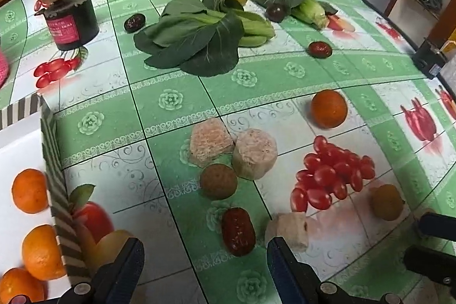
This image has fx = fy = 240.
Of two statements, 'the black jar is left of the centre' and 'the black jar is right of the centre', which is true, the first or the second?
the first
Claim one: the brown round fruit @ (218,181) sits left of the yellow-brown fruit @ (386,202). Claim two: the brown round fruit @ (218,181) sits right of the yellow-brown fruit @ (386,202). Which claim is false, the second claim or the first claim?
the second claim
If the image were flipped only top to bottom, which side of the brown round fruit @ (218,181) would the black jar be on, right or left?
left
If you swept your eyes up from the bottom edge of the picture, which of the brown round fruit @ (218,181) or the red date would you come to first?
the red date
